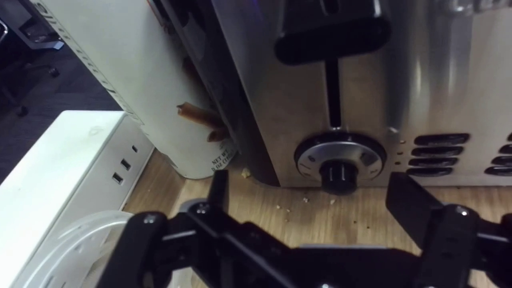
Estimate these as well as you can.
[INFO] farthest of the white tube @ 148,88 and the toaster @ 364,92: white tube
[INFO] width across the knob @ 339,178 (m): 0.020
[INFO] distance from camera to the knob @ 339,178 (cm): 16.1
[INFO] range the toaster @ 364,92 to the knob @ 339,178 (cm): 5.0
